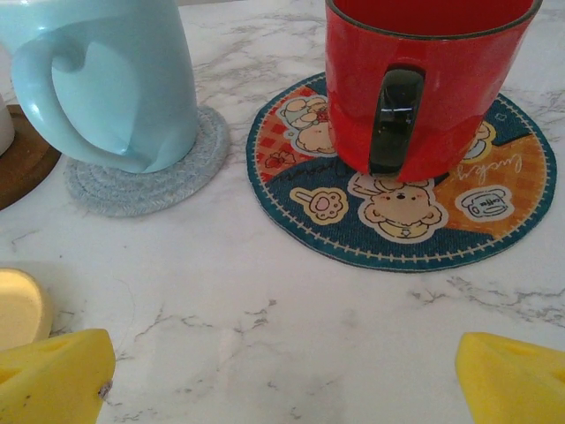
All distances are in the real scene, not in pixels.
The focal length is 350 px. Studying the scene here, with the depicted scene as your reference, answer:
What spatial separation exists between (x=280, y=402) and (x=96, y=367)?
7.8 centimetres

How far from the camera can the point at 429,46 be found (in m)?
0.126

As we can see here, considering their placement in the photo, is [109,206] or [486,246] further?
[109,206]

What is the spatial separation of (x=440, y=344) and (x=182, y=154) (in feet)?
0.573

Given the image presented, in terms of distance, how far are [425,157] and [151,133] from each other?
14.4 centimetres

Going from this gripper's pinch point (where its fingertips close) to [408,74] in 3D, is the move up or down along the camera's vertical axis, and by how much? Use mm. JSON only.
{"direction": "up", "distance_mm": 87}

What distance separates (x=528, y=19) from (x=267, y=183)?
138 millimetres

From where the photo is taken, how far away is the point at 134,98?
166mm

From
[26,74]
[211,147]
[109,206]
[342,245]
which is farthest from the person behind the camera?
[211,147]

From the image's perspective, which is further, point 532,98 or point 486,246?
point 532,98

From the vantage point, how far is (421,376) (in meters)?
0.139

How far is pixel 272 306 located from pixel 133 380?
0.067 meters

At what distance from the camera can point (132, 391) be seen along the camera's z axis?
0.145 meters

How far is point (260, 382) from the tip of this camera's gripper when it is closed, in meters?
0.061

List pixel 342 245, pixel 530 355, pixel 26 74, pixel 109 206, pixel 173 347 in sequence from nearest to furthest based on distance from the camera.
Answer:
pixel 530 355, pixel 26 74, pixel 173 347, pixel 342 245, pixel 109 206

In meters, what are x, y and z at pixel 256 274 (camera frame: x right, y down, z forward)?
(-0.013, 0.030, 0.173)

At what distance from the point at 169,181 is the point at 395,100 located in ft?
0.459

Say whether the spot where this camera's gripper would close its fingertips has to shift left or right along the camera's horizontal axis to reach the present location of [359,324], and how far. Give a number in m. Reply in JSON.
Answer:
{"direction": "right", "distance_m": 0.034}

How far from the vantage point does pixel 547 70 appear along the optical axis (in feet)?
0.827

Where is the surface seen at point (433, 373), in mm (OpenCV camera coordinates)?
(61, 64, 139)

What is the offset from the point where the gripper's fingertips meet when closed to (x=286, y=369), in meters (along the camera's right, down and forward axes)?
(0.001, 0.029, 0.052)

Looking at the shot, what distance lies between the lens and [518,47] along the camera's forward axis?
5.59 inches

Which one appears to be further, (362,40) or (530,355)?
(362,40)

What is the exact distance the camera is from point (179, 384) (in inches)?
5.71

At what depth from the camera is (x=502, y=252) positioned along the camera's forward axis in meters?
0.168

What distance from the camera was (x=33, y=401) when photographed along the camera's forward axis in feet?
0.219

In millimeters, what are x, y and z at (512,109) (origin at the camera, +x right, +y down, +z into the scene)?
(151, -69, 226)
